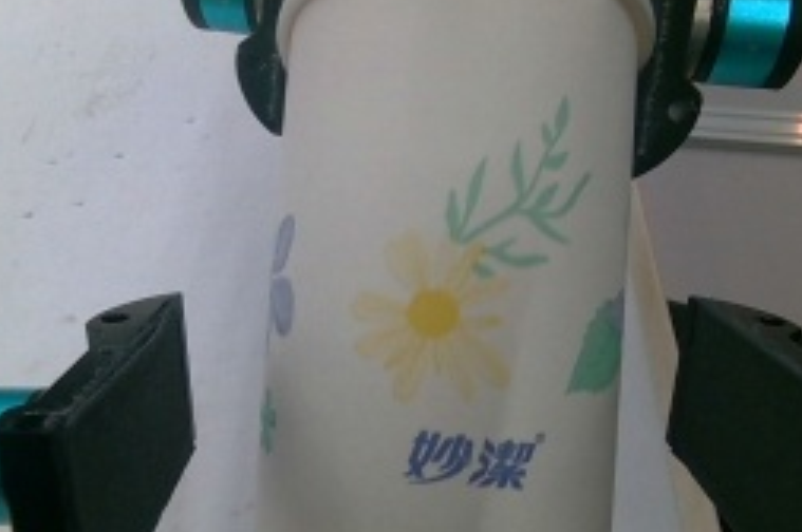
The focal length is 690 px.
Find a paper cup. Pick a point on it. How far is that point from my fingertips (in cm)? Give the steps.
Where the fingertips would meet: at (429, 374), depth ≈ 11.4 cm
Paper cup: at (461, 52), depth ≈ 7.3 cm
Forward = object depth − fingertip depth = 7.3 − 11.4 = -4.1 cm
Right of the fingertips ≈ 0.0 cm
Down from the fingertips ≈ -3.7 cm
Straight-line distance = √(forward² + right² + down²) = √((-4.1)² + 0.0² + (-3.7)²) = 5.5 cm
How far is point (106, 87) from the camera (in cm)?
30.3
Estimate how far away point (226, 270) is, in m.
0.244
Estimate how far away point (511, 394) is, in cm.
7.2
